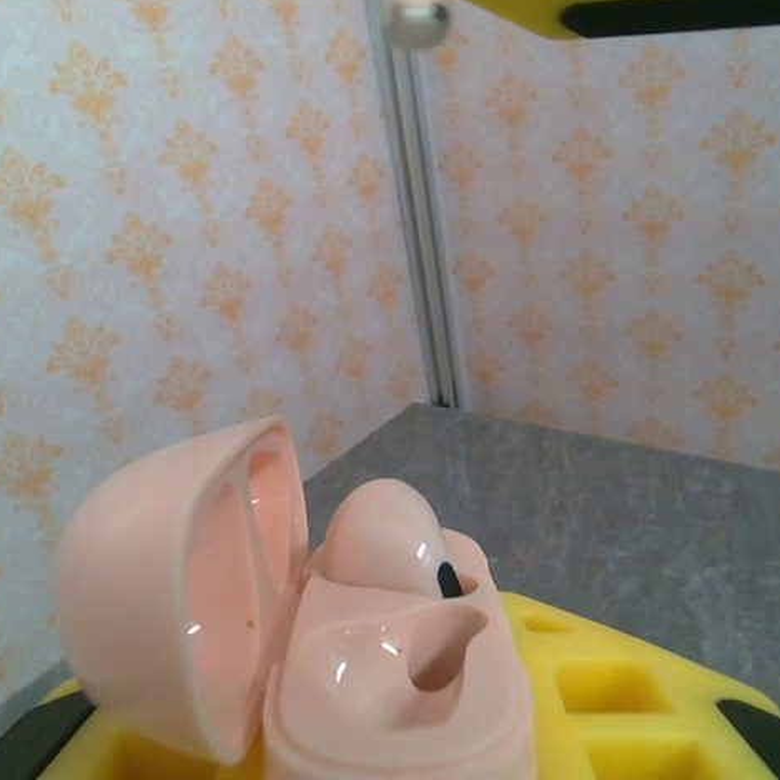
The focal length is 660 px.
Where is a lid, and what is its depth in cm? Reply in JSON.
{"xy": [248, 539], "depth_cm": 6.9}
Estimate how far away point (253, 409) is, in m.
0.64
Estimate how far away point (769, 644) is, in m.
0.42
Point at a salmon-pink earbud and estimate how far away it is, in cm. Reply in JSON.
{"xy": [385, 543], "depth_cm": 7.0}
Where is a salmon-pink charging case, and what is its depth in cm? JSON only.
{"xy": [393, 705], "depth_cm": 5.7}
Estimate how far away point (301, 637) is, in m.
0.06
